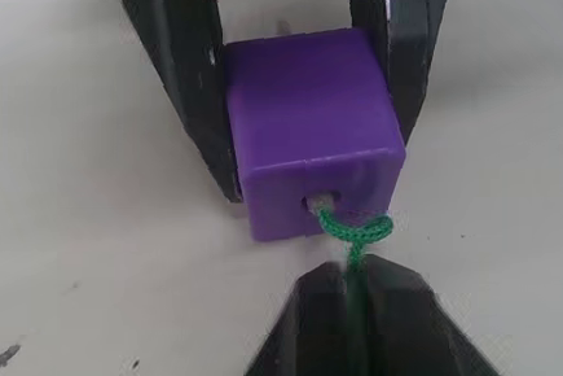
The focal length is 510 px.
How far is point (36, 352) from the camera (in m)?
0.099
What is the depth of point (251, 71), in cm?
9.2
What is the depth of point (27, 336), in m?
0.100
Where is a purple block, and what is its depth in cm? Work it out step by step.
Location: (315, 130)
Opposite edges: (235, 144), (396, 119)
Apparent size = √((396 - 235)² + (144 - 119)²) = 163 px
True size ≈ 2.8 cm
Depth = focal length × true size / apparent size = 510 × 2.8 / 163 = 8.8 cm
